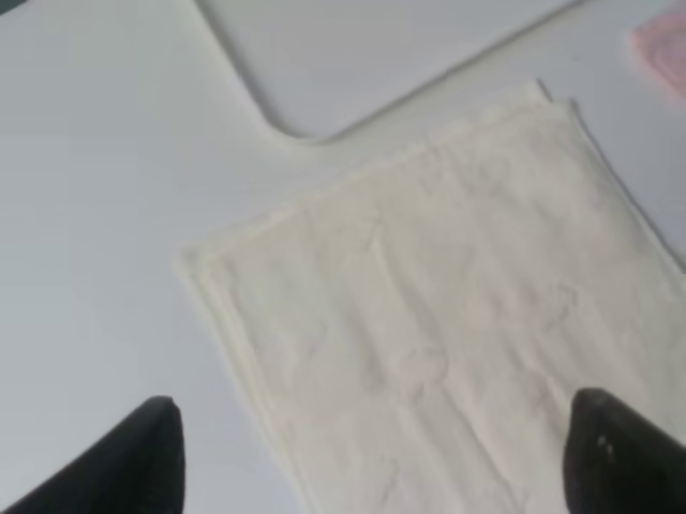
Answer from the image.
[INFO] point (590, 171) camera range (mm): 396
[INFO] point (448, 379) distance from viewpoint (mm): 362
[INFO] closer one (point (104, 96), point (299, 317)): point (299, 317)
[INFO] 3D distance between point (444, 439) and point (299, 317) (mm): 107
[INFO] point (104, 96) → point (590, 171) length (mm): 319
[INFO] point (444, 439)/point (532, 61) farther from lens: point (532, 61)
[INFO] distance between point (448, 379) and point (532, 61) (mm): 221
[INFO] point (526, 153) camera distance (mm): 402
